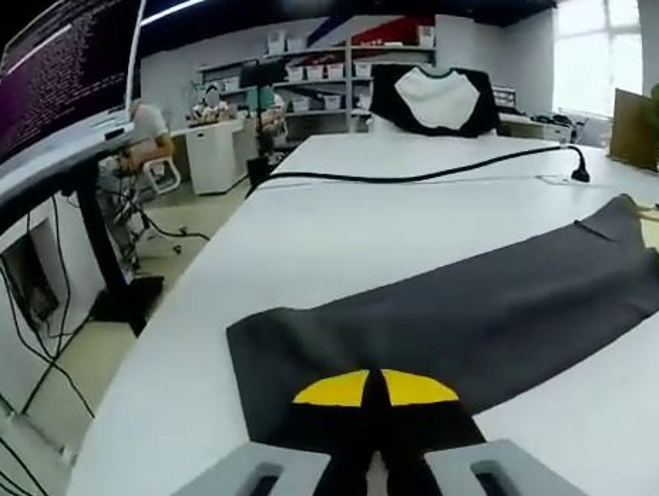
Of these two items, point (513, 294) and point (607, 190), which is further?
point (607, 190)

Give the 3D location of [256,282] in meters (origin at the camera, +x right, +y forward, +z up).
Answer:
(-0.050, 0.198, -0.023)

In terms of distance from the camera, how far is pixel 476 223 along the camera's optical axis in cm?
25.2

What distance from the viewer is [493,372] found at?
112 mm

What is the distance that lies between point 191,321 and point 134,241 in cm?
212.2

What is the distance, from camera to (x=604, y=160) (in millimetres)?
581

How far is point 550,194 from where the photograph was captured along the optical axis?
1.037 feet

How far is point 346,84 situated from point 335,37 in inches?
38.01

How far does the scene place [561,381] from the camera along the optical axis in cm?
9.6

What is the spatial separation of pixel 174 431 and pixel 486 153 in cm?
69.7

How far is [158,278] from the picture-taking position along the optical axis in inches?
60.61

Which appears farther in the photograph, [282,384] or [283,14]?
[283,14]

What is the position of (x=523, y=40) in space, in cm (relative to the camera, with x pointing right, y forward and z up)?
(297.7, 321.4, 340.5)

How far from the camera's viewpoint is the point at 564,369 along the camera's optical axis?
0.101 metres

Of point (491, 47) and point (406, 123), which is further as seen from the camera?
point (491, 47)

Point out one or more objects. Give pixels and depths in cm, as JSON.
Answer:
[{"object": "desk", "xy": [340, 243], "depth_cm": 24.0}]

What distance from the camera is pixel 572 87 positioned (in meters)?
2.391

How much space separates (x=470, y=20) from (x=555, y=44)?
1.770 metres
